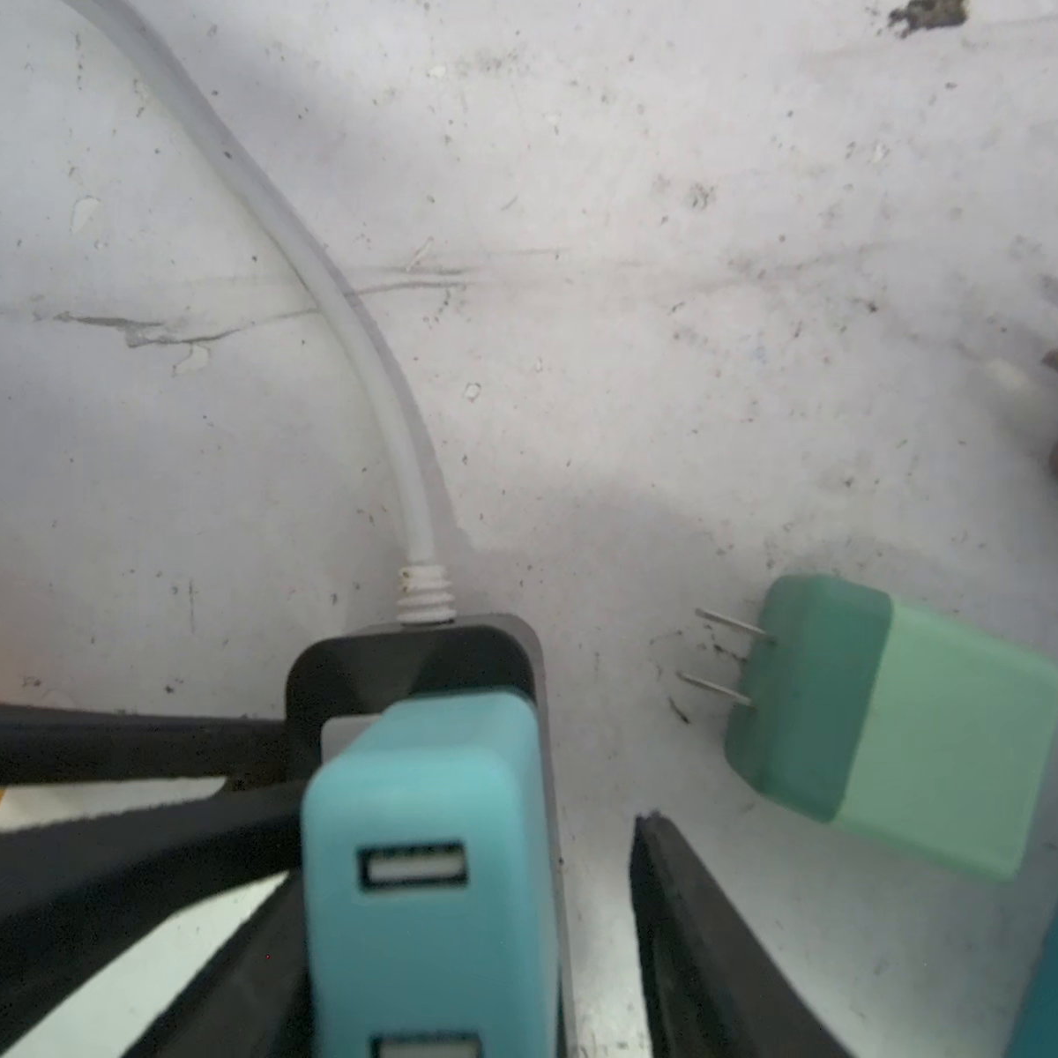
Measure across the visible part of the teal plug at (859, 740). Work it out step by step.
Physical size ≈ 3.9 cm
Endpoints: (831, 823), (905, 604)
Apparent size = √((905 − 831)² + (823 − 604)²) = 231 px
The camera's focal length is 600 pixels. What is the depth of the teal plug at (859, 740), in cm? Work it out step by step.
Distance from the camera = focal length × physical size / apparent size = 600 × 3.9 / 231 = 10.1 cm
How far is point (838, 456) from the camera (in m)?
0.138
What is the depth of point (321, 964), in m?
0.065
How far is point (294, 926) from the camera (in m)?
0.071
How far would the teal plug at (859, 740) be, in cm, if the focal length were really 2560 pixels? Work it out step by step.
Distance from the camera = focal length × physical size / apparent size = 2560 × 3.9 / 231 = 43.2 cm
